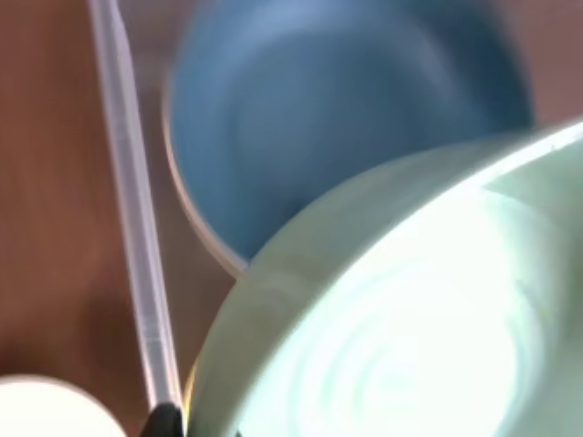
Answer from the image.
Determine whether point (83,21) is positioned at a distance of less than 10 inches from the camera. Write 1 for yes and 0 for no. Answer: 0
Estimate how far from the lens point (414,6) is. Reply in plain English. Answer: About 13.4 inches.
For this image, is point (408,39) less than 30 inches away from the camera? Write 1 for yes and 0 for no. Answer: 1
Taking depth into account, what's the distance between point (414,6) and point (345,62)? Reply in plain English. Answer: Approximately 2.0 inches.
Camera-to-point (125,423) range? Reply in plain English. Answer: 13.0 inches, roughly.
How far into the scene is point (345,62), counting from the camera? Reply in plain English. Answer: The depth is 14.6 inches.
